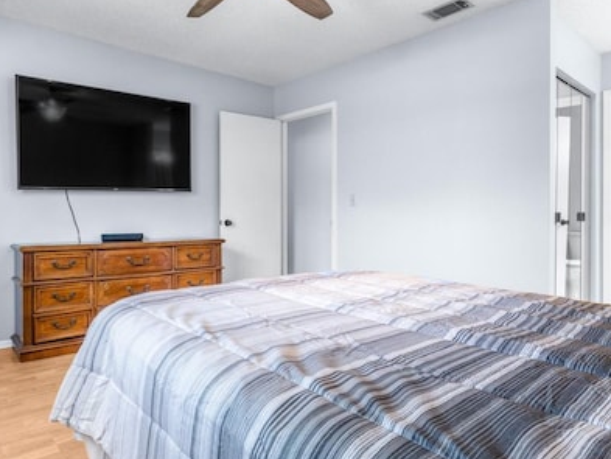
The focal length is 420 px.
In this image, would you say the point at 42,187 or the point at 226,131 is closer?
the point at 42,187

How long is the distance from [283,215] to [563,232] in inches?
104

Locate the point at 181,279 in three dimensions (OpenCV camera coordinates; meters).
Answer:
(-1.07, 0.42, 3.49)

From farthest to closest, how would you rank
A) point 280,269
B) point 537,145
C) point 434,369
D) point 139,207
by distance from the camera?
1. point 280,269
2. point 139,207
3. point 537,145
4. point 434,369

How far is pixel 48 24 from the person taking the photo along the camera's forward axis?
9.66 feet

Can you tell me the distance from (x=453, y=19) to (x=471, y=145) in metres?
0.94

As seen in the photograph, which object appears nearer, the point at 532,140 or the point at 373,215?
the point at 532,140

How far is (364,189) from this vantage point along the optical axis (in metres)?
3.92

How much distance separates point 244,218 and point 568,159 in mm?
2884

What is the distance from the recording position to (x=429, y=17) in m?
3.16

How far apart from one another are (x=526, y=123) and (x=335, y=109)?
1735 mm

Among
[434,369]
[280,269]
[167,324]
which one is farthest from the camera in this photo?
[280,269]

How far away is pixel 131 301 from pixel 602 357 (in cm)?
140

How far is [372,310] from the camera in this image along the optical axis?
1497mm

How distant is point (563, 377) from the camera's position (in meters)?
0.98

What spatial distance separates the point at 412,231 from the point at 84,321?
8.71 ft

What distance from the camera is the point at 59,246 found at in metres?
2.78

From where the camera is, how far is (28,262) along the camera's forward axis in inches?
105

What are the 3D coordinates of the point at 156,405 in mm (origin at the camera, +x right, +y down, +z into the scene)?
(-379, 440, 1035)

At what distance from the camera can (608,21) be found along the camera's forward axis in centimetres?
329

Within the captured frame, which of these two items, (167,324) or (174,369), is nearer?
(174,369)

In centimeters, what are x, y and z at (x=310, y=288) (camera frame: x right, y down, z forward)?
(1, 25, 183)

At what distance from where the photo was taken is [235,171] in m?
4.31
